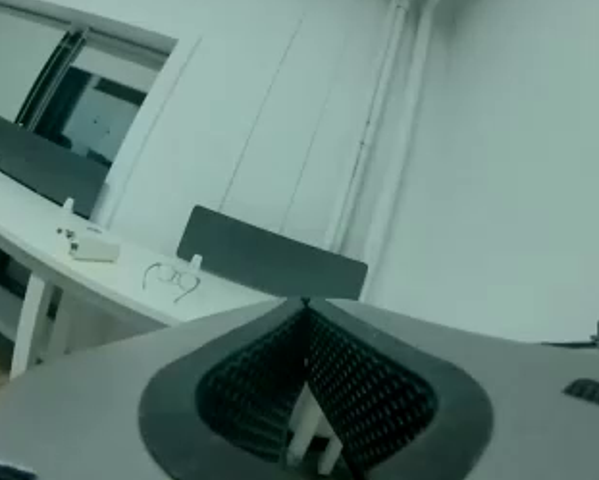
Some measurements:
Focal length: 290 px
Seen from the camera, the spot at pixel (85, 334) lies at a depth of 1331 mm.
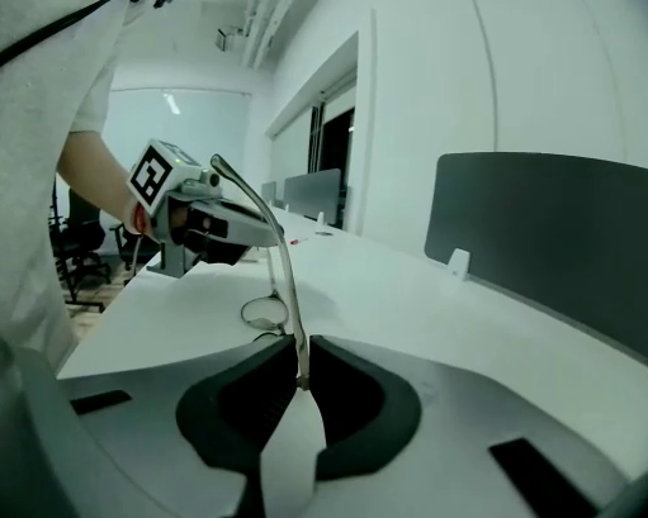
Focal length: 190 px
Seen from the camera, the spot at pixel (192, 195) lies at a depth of 180 mm.
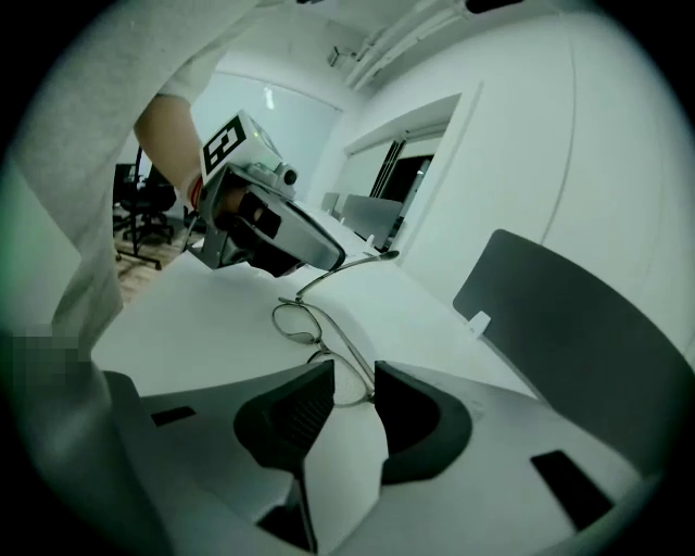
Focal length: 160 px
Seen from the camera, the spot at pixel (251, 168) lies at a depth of 127 mm.
